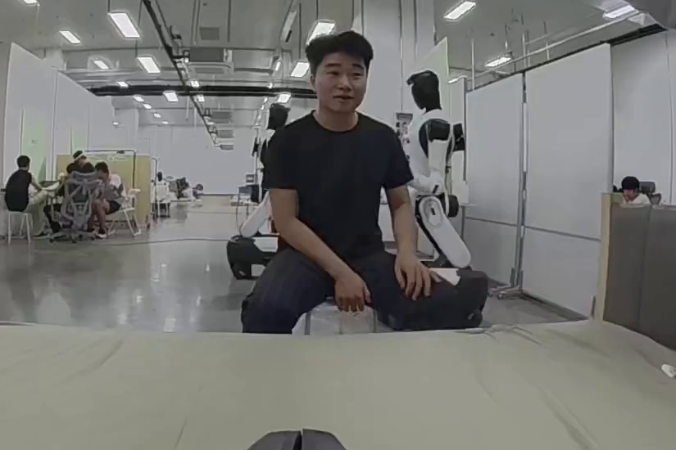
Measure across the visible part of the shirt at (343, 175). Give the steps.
True size ≈ 45.0 cm
Opposite edges: (300, 220), (389, 128)
Apparent size = √((389 − 300)² + (220 − 128)²) = 128 px
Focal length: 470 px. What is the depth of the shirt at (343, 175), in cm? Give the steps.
Distance from the camera = focal length × true size ÷ apparent size = 470 × 45.0 ÷ 128 = 165.2 cm
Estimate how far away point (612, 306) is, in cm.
113.3
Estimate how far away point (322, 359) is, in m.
0.953
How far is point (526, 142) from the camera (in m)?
3.346
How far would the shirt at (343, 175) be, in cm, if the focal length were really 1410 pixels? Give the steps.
Distance from the camera = focal length × true size ÷ apparent size = 1410 × 45.0 ÷ 128 = 495.7 cm
